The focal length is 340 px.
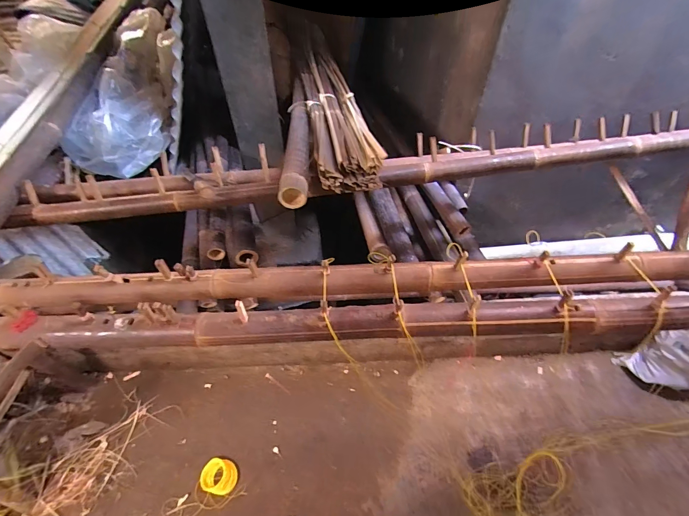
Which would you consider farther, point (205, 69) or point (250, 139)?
point (205, 69)

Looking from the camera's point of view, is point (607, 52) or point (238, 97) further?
point (238, 97)

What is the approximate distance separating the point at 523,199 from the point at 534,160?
535 mm

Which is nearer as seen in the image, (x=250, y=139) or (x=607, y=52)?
(x=607, y=52)

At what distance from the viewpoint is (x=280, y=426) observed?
143.9 centimetres

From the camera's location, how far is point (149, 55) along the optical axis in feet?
4.731

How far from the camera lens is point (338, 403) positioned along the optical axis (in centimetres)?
149.9

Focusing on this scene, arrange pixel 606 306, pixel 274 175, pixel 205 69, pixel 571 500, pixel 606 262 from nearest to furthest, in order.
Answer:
pixel 606 306 < pixel 606 262 < pixel 274 175 < pixel 571 500 < pixel 205 69

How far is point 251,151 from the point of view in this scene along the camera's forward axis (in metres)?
1.562

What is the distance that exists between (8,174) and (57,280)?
19.79 inches

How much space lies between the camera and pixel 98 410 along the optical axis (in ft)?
4.786

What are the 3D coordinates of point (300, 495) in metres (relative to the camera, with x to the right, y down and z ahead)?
(-0.160, 0.877, 1.266)

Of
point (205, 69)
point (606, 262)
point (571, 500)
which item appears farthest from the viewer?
point (205, 69)

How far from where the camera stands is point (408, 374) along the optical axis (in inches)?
62.41

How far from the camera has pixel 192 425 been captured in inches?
56.07

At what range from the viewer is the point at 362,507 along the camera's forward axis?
1245 mm

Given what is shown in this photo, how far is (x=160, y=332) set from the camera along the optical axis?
714 millimetres

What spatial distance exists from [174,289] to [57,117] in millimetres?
1044

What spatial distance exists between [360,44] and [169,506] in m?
2.162

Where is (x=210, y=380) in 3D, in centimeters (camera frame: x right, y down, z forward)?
(-59.0, 54.2, 151.5)

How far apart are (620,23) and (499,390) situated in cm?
138.1

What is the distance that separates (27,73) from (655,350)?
2.756 metres

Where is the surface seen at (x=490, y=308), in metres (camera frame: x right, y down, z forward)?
(0.306, 0.106, 0.720)
